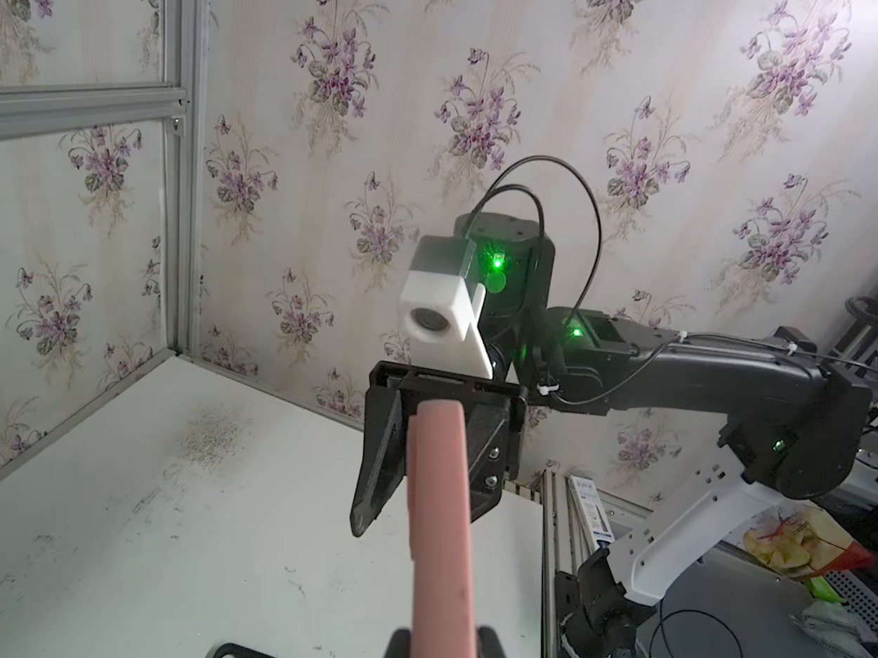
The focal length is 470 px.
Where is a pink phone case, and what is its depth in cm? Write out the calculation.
Pixel: (443, 654)
Edge pixels: (414, 605), (473, 605)
Size in pixels = 473 - 414 = 59 px
Actual size ≈ 1.0 cm
Distance from the camera = focal length × actual size / size in pixels = 470 × 1.0 / 59 = 8.0 cm
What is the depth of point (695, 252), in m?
0.699
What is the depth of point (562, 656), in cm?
62.2
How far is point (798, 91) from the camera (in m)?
0.591
